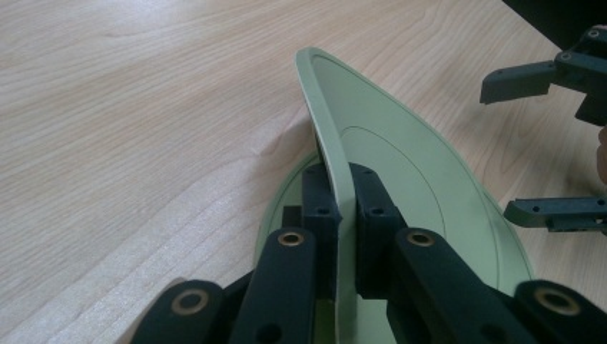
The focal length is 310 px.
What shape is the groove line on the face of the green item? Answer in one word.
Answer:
Curved
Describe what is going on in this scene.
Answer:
A dark gripper is pinching the rim of a pale green plate and holding it tilted up, with another green round piece beneath it. They are on a surface with a light wood grain. Part of a second dark gripper is visible on the right.
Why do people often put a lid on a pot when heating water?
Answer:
A lid keeps the heat in, so the water boils faster.
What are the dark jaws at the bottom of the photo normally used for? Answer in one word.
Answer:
Gripping
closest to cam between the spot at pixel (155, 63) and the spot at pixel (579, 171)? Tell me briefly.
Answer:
The spot at pixel (155, 63) is closest.
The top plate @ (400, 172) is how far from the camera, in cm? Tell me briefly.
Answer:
Depth: 17.0 cm.
